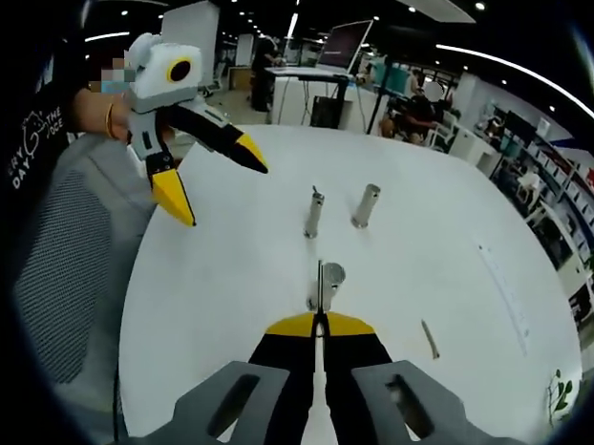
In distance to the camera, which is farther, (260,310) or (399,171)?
(399,171)

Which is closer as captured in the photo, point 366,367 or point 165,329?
point 366,367

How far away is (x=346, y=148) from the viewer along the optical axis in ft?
1.55

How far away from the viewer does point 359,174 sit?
39.1 centimetres

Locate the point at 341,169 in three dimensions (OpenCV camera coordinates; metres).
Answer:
(0.089, -0.107, 0.393)

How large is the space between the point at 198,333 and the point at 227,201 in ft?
0.62

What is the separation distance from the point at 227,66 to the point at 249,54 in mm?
588

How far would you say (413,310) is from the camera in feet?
0.63

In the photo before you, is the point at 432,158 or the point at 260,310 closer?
the point at 260,310

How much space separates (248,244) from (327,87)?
6.200 feet

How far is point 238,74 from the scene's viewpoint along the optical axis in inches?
145.86

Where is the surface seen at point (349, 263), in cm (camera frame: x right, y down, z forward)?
(6.2, 4.9, 23.5)

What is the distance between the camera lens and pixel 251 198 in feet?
0.98

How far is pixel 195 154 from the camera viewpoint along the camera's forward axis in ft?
1.25

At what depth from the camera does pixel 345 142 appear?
50.1 centimetres

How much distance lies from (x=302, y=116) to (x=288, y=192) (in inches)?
72.03

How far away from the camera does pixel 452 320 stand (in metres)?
0.18

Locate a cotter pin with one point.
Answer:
(319, 289)
